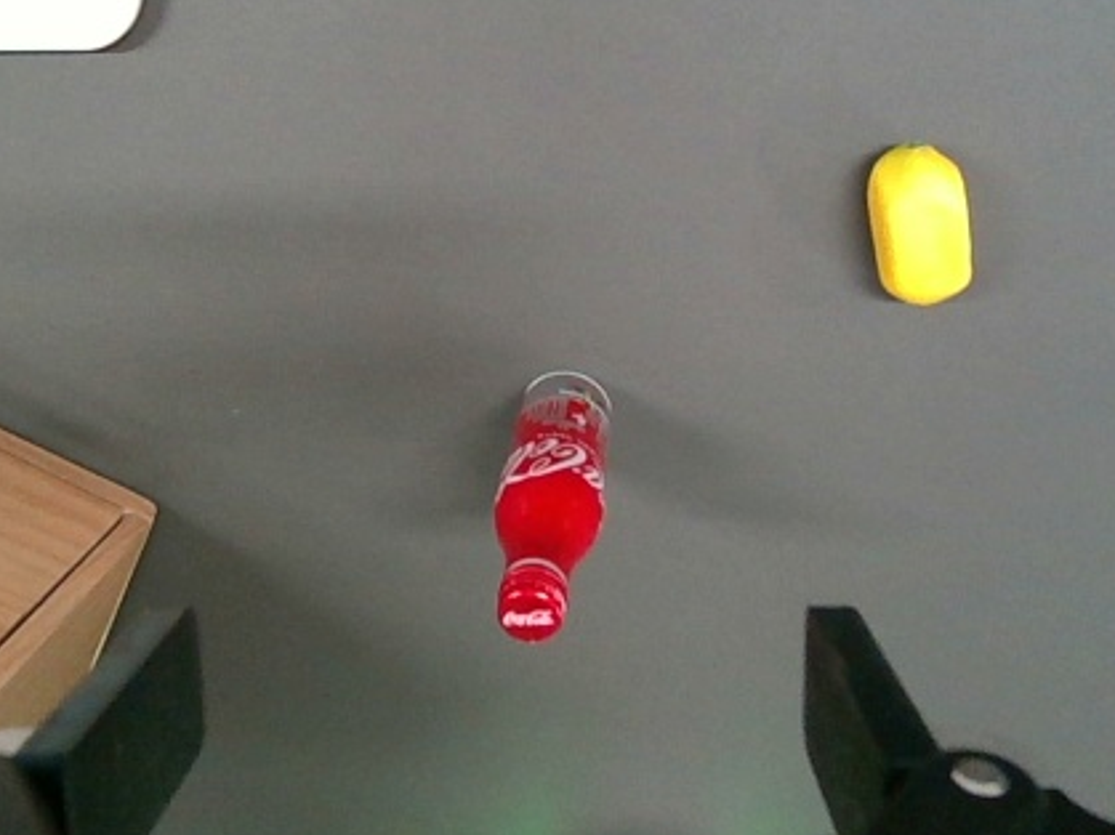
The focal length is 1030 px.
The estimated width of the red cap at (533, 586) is 1 inch.
